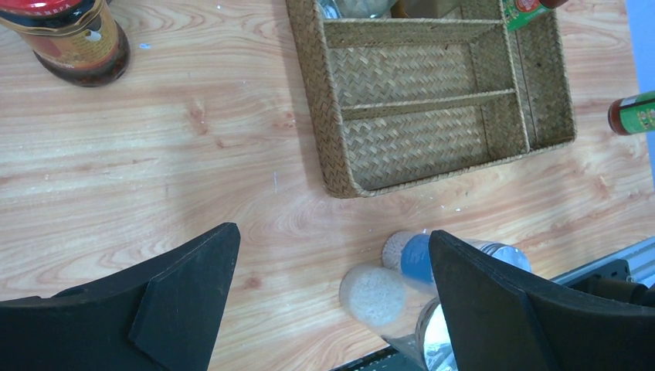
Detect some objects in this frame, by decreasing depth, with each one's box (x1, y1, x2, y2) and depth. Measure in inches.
- woven basket: [287, 0, 576, 198]; 13.2 in
- clear plastic canister: [339, 264, 439, 365]; 11.1 in
- glass sauce jar: [0, 0, 130, 87]; 8.5 in

